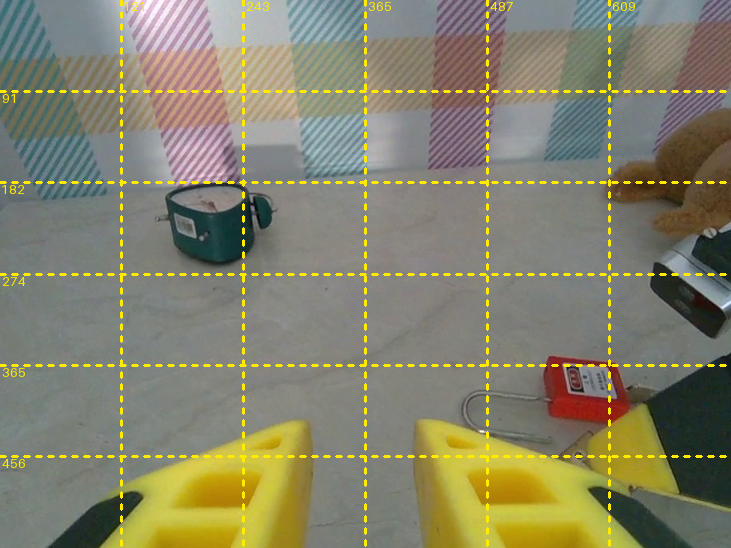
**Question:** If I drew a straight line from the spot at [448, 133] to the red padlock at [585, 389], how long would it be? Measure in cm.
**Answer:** Between the spot at [448, 133] and the red padlock at [585, 389], the distance is 42cm.

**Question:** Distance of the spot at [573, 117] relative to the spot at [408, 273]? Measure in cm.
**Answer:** In the real scene, the spot at [408, 273] and the spot at [573, 117] are separated by 39cm, point to point.

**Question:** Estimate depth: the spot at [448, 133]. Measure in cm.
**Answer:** Judging by eye, the spot at [448, 133] is 61cm from the camera.

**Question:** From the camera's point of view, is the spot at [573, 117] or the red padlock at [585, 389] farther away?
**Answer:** Between the red padlock at [585, 389] and the spot at [573, 117], the more distant from the lens is the spot at [573, 117].

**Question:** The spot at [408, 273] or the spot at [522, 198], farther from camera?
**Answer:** Comparing the spot at [408, 273] with the spot at [522, 198], the object at greater depth is the spot at [522, 198].

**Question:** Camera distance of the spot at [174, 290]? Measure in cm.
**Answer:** The camera's distance to the spot at [174, 290] comes out to 42cm.

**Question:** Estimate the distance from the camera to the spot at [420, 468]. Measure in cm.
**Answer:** The spot at [420, 468] is at a depth of 9cm.

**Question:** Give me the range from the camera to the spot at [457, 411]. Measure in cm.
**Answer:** In this image, the depth of the spot at [457, 411] is roughly 31cm.

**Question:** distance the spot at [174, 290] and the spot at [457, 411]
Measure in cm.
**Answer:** Between the spot at [174, 290] and the spot at [457, 411], the distance is 28cm.

